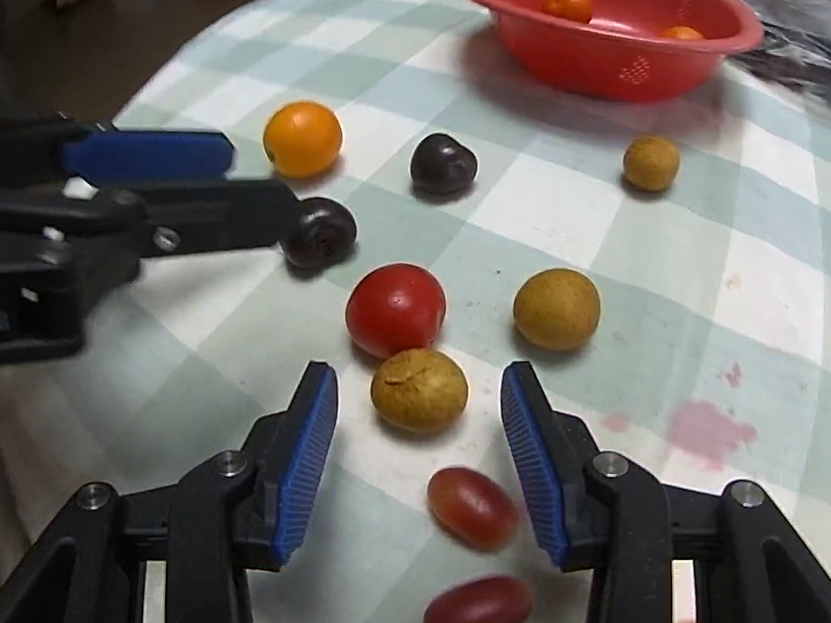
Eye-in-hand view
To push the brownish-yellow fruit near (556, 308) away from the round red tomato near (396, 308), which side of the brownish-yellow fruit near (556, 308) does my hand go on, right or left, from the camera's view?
left
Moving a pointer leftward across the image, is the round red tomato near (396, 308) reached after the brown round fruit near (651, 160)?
yes
